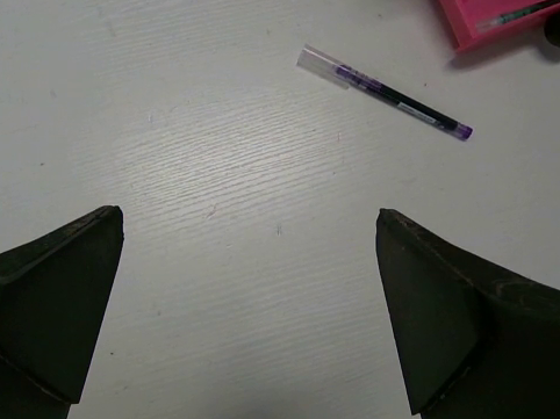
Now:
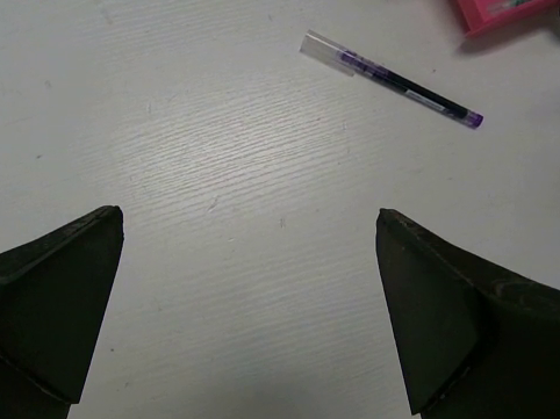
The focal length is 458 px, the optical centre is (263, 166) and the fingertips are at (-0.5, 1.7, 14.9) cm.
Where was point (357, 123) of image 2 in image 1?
[352, 134]
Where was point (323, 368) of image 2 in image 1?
[318, 372]
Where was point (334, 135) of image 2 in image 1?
[329, 145]
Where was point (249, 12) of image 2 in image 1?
[248, 26]
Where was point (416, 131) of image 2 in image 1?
[408, 142]
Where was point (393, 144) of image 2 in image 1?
[386, 155]
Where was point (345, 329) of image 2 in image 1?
[340, 333]
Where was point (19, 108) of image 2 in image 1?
[22, 117]
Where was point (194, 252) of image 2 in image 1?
[193, 258]
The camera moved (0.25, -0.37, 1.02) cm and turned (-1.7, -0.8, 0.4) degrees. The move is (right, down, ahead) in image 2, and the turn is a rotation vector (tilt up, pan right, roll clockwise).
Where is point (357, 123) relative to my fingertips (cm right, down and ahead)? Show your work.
In image 1: (352, 134)
Lens distortion: small
Without the rotation = (352, 134) rotated by (1.7, 0.8, -0.4) degrees = (359, 120)
Shift in y = 120 − 123 = -3 px, too small to triangulate
Depth by eye ≈ 32.9 cm
Right of the camera = (x − centre x) × depth / focal length = (357 − 263) × 32.9 / 458 = 6.8 cm
Down from the camera = (y − centre y) × depth / focal length = (123 − 166) × 32.9 / 458 = -3.1 cm
Offset = (right, down, depth) − fingertips = (6.8, -3.1, 32.9) − (-0.5, 1.7, 14.9) = (7.3, -4.8, 18.0) cm
Between the fingers? no
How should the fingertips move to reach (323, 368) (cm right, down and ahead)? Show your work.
In image 1: (318, 372)
Lens distortion: small
Without the rotation = (318, 372) rotated by (1.7, 0.8, -0.4) degrees = (325, 356)
Shift in y = 356 − 368 = -12 px
Pixels from centre = 356 − 166 = 190 px
Depth = (focal length × move down − pixels from centre × move ahead) / shift = (458 × (-0.37) − 190 × 1.02) / (-12) = (-169.46 − 193.8) / (-12) = -363.26 / (-12) = 30.3 cm
Right of the camera = (x − centre x) × depth / focal length = (323 − 263) × 30.3 / 458 = 4.0 cm
Down from the camera = (y − centre y) × depth / focal length = (368 − 166) × 30.3 / 458 = 13.4 cm
Offset = (right, down, depth) − fingertips = (4.0, 13.4, 30.3) − (-0.5, 1.7, 14.9) = (4.5, 11.7, 15.4) cm
Between the fingers? no
